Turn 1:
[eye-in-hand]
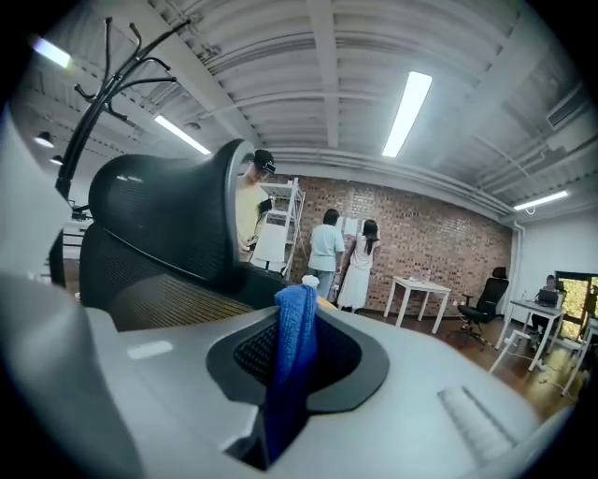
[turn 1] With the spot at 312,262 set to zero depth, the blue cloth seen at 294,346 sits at -6.6 ft.
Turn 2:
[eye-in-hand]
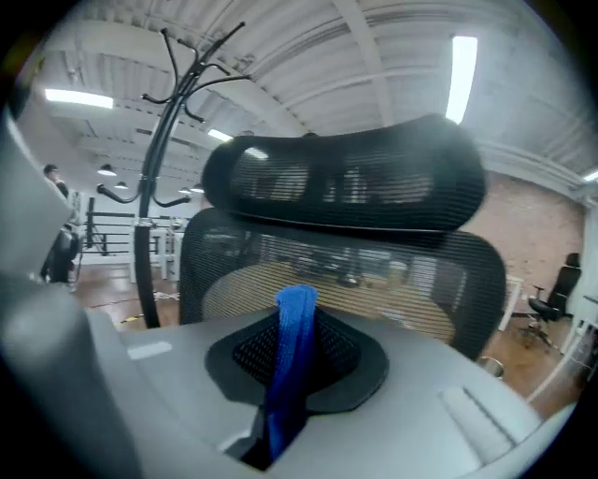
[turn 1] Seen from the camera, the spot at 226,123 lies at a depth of 5.7 ft.
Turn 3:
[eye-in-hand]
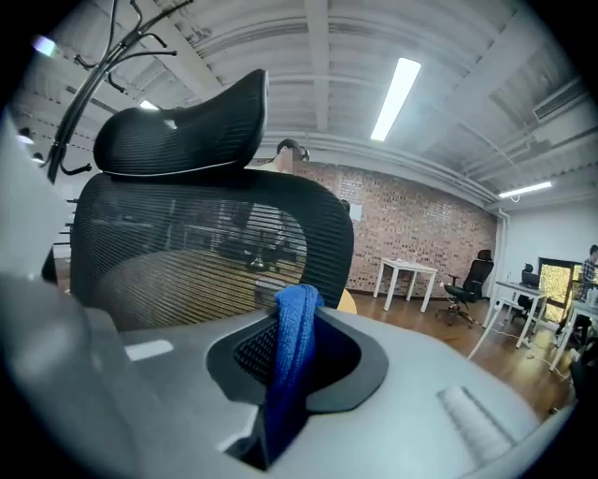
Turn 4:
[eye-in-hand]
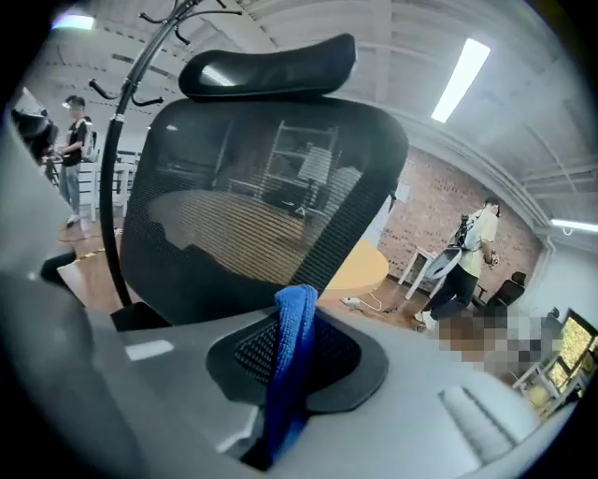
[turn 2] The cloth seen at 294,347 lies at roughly 0.3 ft from the camera.
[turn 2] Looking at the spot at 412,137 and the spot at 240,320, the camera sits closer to the spot at 240,320.
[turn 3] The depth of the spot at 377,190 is 8.0 ft.
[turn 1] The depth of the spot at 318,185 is 8.9 ft.
